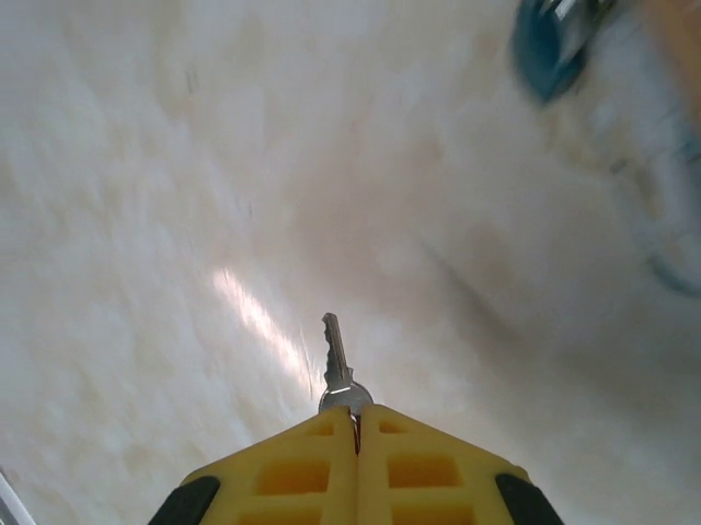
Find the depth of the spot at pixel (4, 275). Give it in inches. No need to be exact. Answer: 8 in
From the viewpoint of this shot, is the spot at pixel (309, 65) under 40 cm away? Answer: yes
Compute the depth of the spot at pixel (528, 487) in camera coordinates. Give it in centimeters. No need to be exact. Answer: 6 cm
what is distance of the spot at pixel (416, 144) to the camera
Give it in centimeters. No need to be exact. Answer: 15 cm
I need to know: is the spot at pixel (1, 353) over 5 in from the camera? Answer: yes
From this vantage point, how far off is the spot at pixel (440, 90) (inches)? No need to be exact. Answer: 6 in
